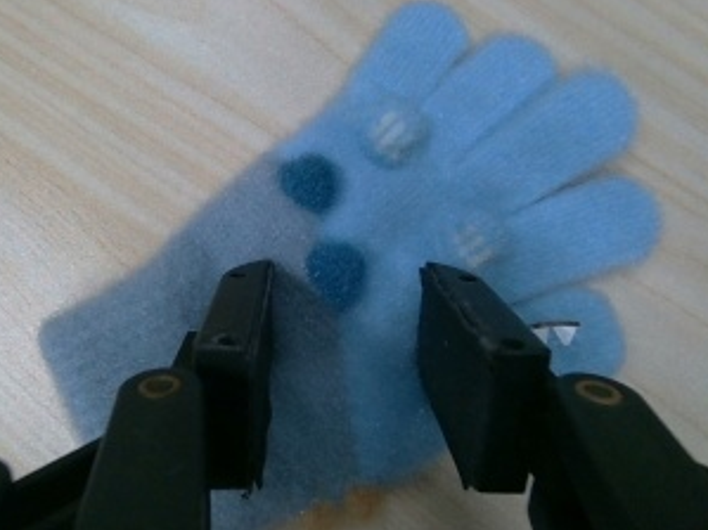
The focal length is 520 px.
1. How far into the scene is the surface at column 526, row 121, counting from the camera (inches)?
about 4.1 inches
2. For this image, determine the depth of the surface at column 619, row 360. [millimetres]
about 117 millimetres
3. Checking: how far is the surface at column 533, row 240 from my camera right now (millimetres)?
about 99 millimetres
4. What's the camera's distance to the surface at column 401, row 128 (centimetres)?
about 9.4 centimetres
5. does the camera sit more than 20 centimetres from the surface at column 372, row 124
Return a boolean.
false
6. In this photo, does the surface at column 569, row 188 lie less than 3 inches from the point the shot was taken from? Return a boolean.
false
